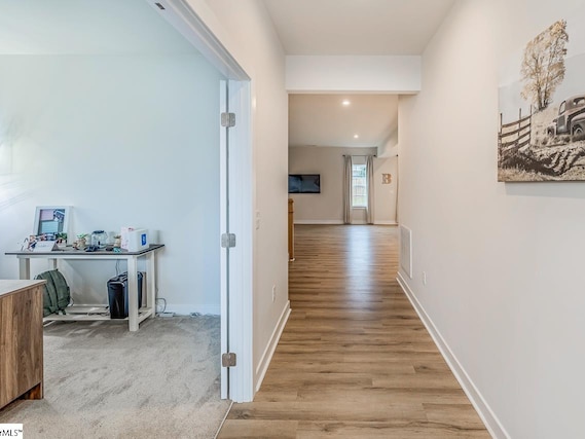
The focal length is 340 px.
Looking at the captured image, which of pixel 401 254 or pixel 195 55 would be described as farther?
pixel 401 254

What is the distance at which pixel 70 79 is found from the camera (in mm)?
3451

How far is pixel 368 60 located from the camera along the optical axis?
10.9ft

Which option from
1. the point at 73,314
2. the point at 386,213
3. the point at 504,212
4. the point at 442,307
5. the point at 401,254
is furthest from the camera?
the point at 386,213

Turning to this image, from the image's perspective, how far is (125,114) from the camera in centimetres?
347

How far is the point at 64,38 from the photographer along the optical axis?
9.96ft

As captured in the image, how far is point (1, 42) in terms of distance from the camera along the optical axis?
315 centimetres

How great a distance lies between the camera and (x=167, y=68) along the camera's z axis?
135 inches

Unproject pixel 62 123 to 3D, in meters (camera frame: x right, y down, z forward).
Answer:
(-2.31, -0.96, 3.48)

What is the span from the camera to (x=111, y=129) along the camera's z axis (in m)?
3.48

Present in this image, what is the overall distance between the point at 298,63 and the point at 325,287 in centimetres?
271

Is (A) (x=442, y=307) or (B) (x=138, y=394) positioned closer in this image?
(B) (x=138, y=394)

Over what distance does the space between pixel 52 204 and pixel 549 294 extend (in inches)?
162

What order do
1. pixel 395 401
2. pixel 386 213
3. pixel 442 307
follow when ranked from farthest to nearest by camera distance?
pixel 386 213 > pixel 442 307 > pixel 395 401

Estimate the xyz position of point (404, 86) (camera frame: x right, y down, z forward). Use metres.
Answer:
(1.12, -1.32, 3.33)

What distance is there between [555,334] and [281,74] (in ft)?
9.08

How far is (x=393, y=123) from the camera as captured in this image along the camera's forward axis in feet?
24.6

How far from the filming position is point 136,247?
3.12 m

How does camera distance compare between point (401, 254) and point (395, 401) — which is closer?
point (395, 401)

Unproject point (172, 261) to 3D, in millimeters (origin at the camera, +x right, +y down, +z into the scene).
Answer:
(-1239, 436, 3543)

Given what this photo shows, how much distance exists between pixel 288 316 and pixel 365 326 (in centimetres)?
77

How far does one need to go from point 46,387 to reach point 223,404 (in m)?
1.20

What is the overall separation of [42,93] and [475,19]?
3.87 metres
